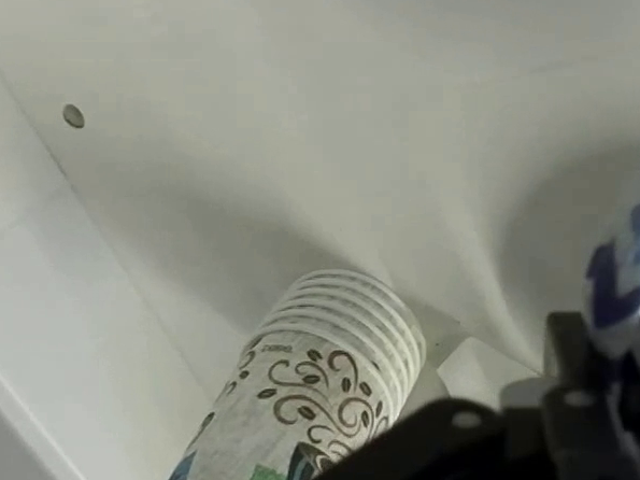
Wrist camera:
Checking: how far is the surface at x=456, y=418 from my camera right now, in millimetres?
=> About 117 mm from the camera.
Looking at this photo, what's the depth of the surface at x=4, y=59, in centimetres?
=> Roughly 46.9 cm.
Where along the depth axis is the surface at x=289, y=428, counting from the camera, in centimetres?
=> 35.7 cm or so.
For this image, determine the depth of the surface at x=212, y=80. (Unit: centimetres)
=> Roughly 41.2 cm from the viewpoint.
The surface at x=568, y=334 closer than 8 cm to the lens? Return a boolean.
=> false
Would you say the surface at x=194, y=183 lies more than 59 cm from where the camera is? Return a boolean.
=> false
